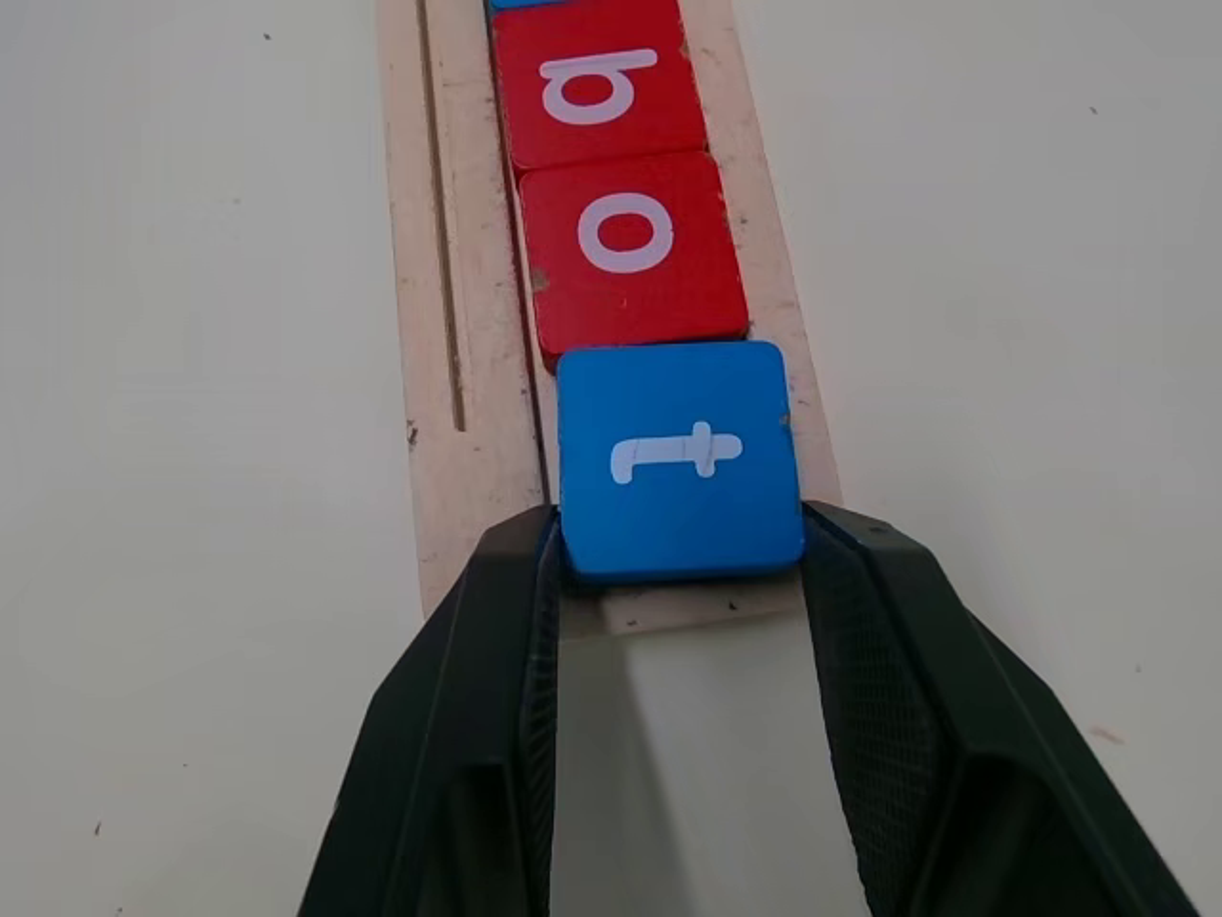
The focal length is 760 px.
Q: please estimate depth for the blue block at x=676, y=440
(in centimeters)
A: 9.4
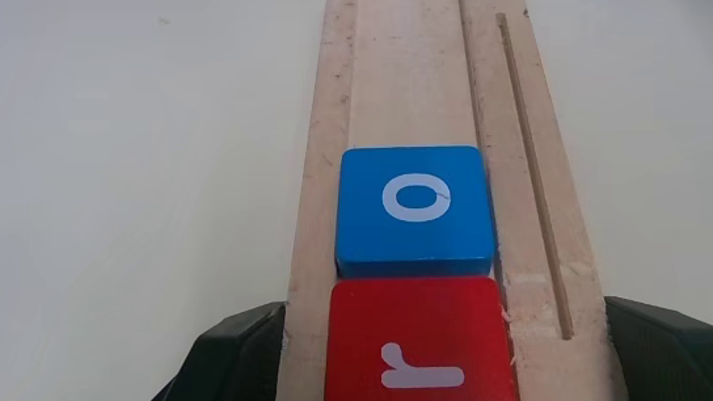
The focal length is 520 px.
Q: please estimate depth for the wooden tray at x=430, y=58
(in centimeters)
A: 15.0
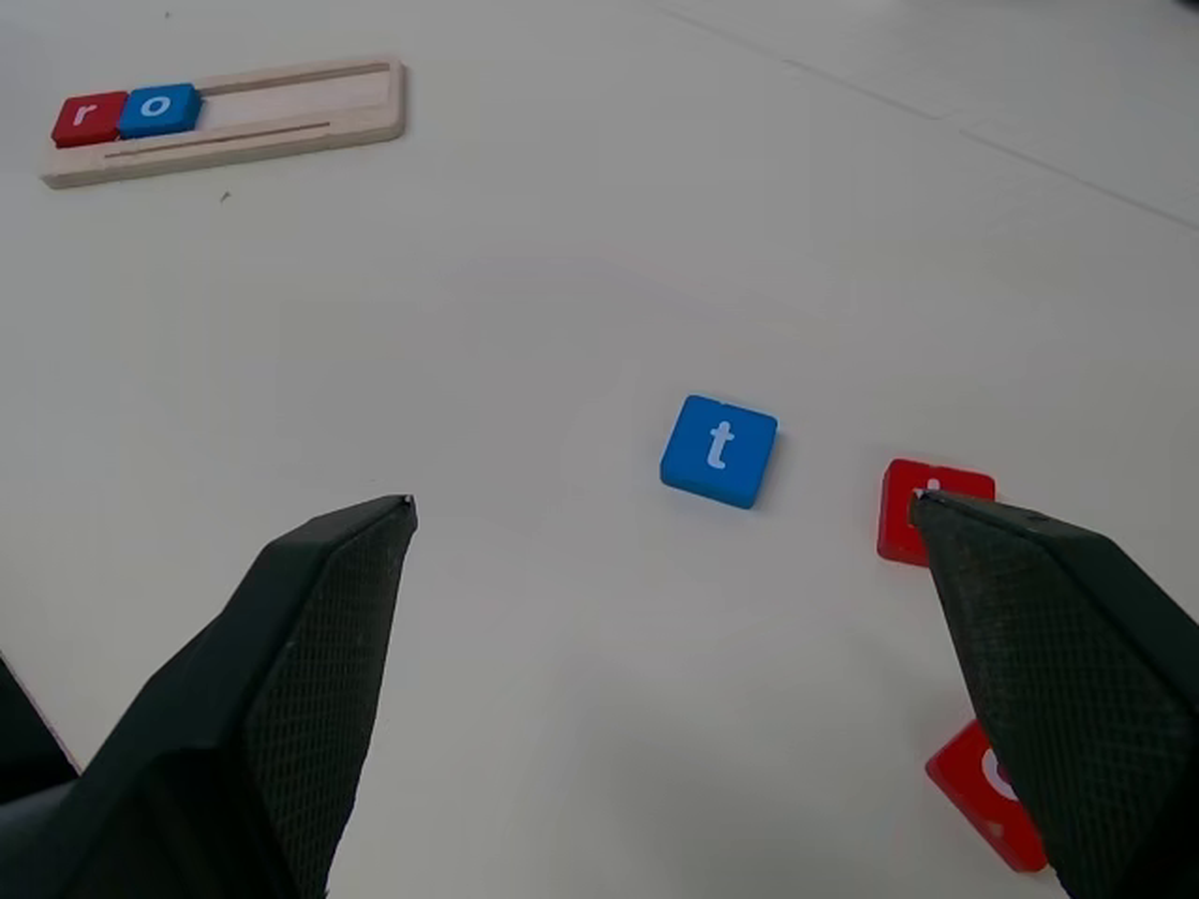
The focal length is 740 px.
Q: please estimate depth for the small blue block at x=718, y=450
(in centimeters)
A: 22.7
